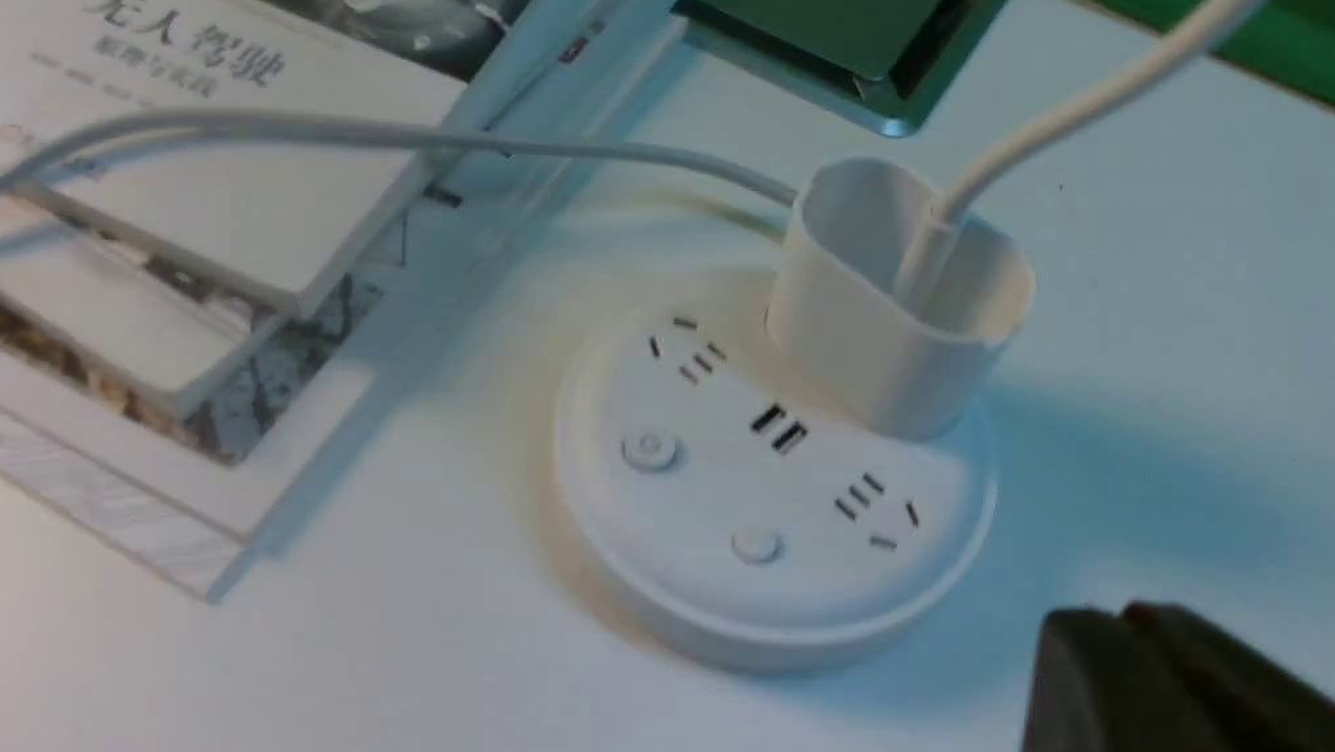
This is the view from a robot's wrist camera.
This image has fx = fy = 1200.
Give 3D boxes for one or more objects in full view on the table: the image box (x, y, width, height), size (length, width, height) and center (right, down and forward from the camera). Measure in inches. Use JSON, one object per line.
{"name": "white round power strip", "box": [553, 274, 443, 397], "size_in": [4.9, 4.2, 1.3], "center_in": [1.0, 1.3, 14.1]}

